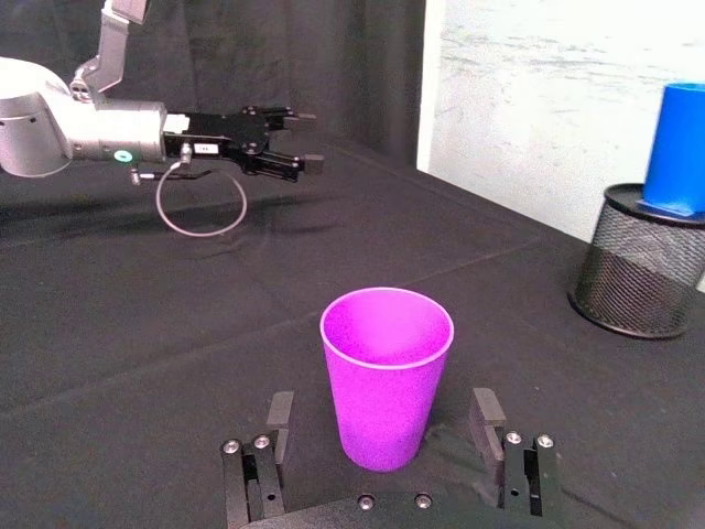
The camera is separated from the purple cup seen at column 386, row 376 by 7in.
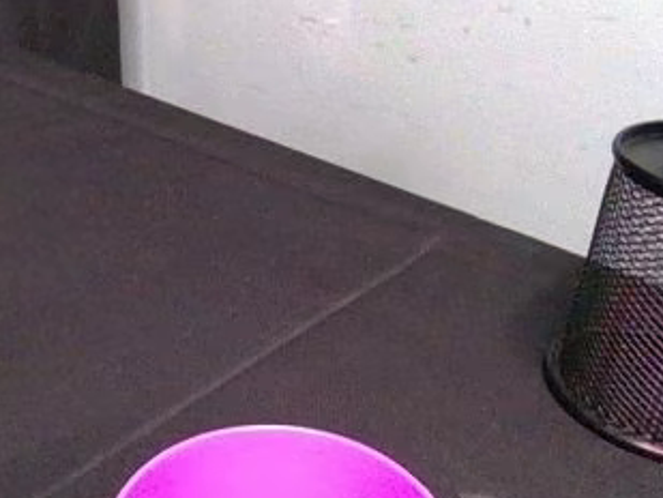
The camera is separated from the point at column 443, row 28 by 30in.
